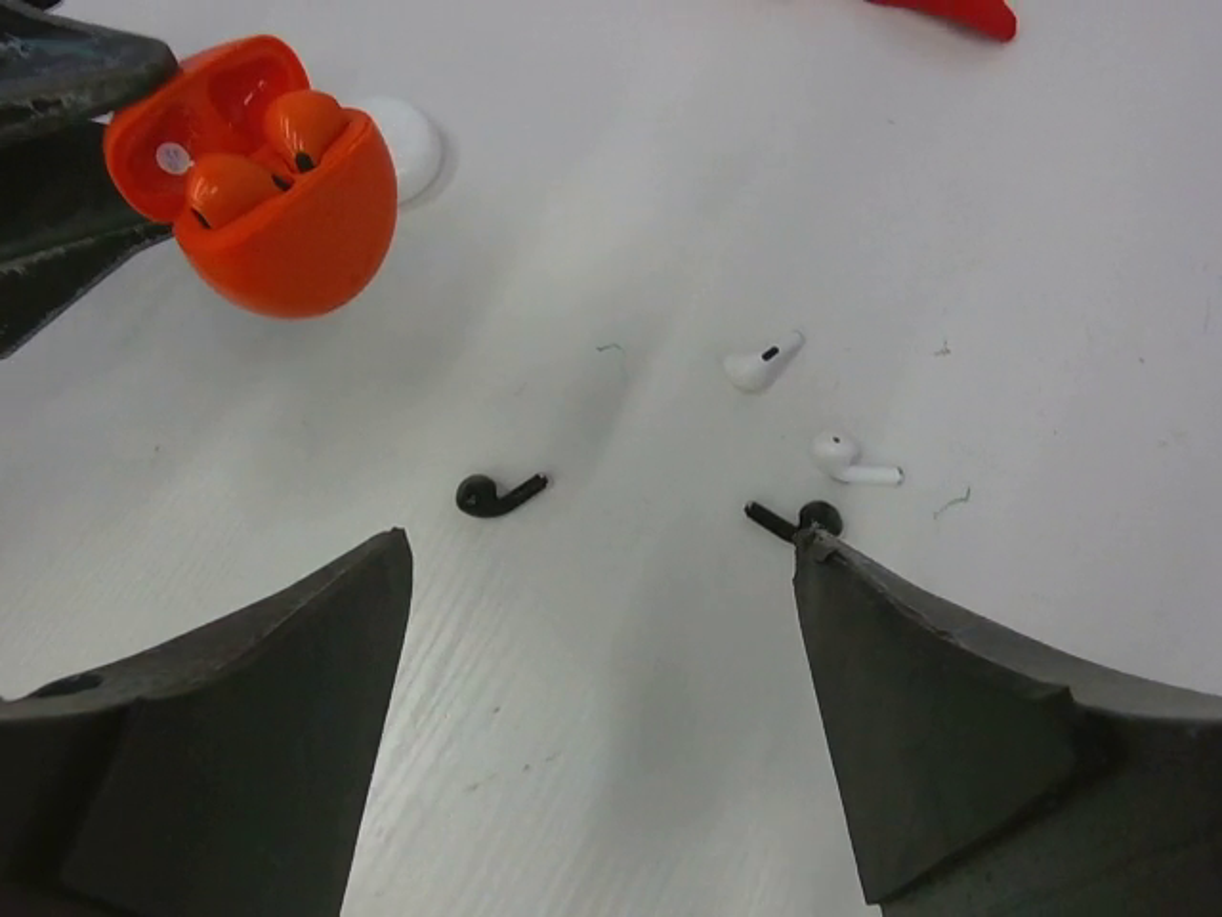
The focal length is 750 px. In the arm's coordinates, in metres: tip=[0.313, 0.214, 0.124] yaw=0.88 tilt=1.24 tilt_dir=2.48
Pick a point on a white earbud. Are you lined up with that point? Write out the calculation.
White earbud: pixel (837, 457)
Spot straight below the gripper: (625, 620)
Gap right in the image ~ 0.074 m
Gap up in the image ~ 0.055 m
Image right, in the arm's axes = (cos(yaw), sin(yaw)) = (cos(0.88), sin(0.88)) = (0.637, 0.771)
Image up, in the arm's axes = (-sin(yaw), cos(yaw)) = (-0.771, 0.637)
Move = gap right * image right + gap up * image up = 0.074 * (0.637, 0.771) + 0.055 * (-0.771, 0.637) = (0.005, 0.092) m
Goal = tip + move = (0.313, 0.214) + (0.005, 0.092) = (0.318, 0.306) m
Distance to move = sqrt(0.005**2 + 0.092**2) = 0.092 m
Lined up (within 0.02 m)? 0.092 >= 0.02, so no
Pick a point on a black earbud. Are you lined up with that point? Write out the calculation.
Black earbud: pixel (478, 497)
Spot straight below the gripper: (625, 620)
Gap right in the image ~ -0.051 m
Gap up in the image ~ 0.041 m
Image right, in the arm's axes = (cos(yaw), sin(yaw)) = (cos(0.88), sin(0.88)) = (0.637, 0.771)
Image up, in the arm's axes = (-sin(yaw), cos(yaw)) = (-0.771, 0.637)
Move = gap right * image right + gap up * image up = -0.051 * (0.637, 0.771) + 0.041 * (-0.771, 0.637) = (-0.064, -0.013) m
Goal = tip + move = (0.313, 0.214) + (-0.064, -0.013) = (0.249, 0.201) m
Distance to move = sqrt((-0.064)**2 + (-0.013)**2) = 0.065 m
Lined up (within 0.02 m)? 0.065 >= 0.02, so no
